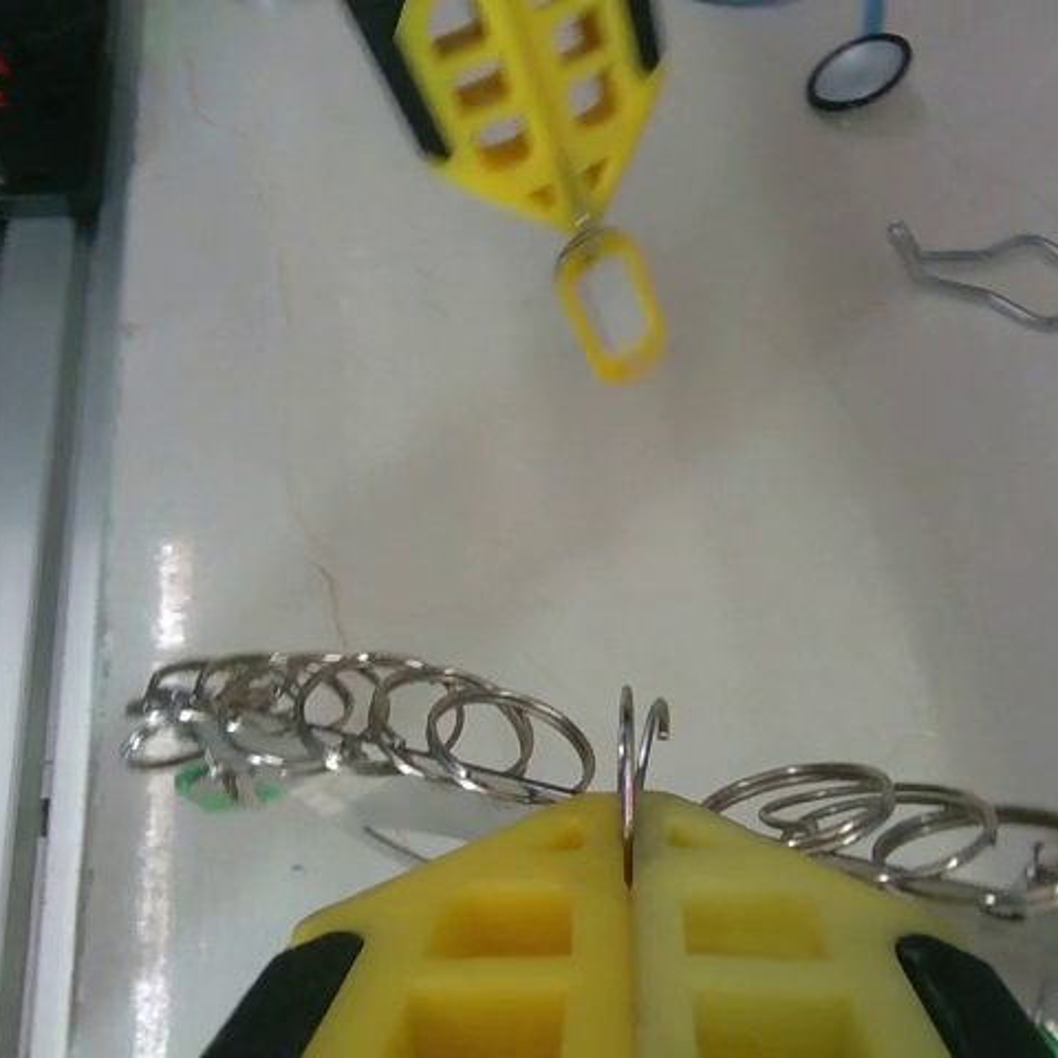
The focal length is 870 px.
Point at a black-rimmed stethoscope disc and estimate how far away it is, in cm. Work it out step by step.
Pixel: (869, 65)
Edges: (807, 98), (909, 47)
Size in pixels = √((909 - 807)² + (98 - 47)²) = 114 px
True size ≈ 4.6 cm
Depth = focal length × true size / size in pixels = 870 × 4.6 / 114 = 35.1 cm
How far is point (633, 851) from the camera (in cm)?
7.6
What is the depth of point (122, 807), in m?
0.234
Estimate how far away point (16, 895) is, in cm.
22.4
